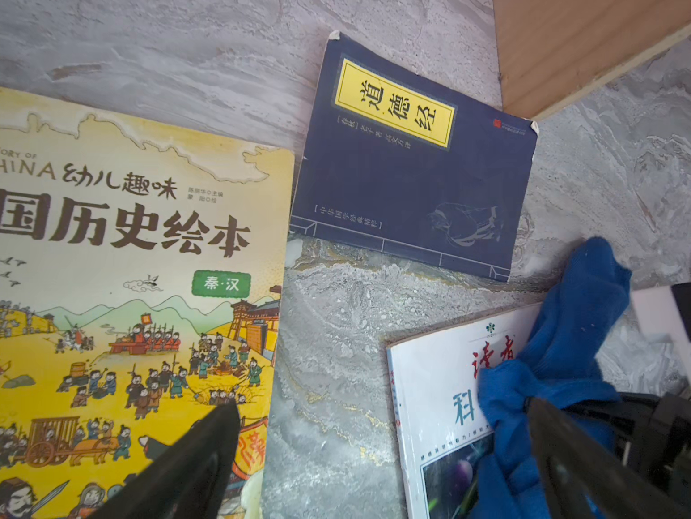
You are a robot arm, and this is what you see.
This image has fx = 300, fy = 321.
- The cloth at (553,372) would fall on which page of a book spread, right or left, if the image is printed mirrored? Return JSON.
- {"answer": "left"}
- To drag the cloth at (553,372) toward the middle of the image, which side of it do you hold, right or left? Return JSON.
- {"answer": "left"}
